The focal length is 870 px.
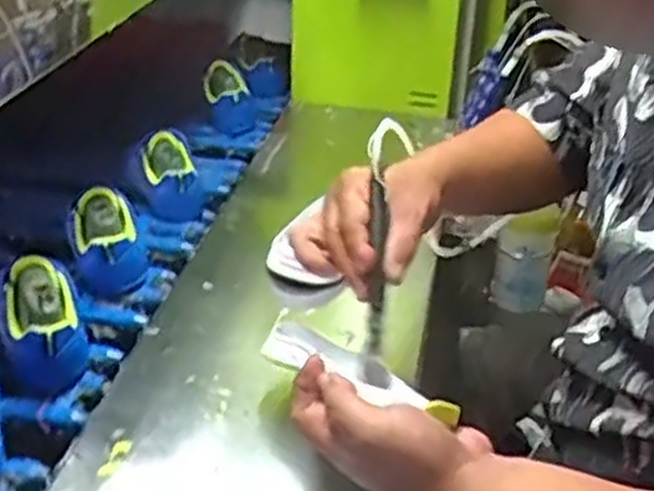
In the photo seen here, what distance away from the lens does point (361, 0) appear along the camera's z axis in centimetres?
113.8

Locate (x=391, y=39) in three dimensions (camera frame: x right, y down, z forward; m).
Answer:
(0.086, -0.278, 1.157)

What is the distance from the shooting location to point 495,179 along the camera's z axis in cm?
76.8

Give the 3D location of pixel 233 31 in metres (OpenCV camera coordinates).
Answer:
(-0.134, -0.307, 1.241)

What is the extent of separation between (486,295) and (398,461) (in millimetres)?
608

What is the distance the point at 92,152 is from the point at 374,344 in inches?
25.14

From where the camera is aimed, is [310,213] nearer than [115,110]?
Yes

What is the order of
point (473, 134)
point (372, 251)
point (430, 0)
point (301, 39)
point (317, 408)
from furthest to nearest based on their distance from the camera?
point (301, 39), point (430, 0), point (473, 134), point (372, 251), point (317, 408)

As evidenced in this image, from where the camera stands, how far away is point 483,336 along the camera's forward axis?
3.258 ft

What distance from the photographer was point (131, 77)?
117.9cm

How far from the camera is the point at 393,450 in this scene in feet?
1.668

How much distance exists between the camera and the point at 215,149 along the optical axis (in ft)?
4.016

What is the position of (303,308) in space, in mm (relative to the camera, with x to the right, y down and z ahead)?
(-21, 58, 812)

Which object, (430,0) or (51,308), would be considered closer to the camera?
(51,308)

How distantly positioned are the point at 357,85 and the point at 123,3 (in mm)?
347

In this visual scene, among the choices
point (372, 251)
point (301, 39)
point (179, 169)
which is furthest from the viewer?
point (301, 39)

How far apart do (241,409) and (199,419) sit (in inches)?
1.30

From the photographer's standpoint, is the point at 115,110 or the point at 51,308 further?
the point at 115,110

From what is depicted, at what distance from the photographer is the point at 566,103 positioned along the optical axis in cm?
78.2

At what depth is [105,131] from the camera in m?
1.157

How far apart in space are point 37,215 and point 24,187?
0.229 feet

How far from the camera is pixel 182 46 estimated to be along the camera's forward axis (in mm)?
1224

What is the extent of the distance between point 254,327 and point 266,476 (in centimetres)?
17.9
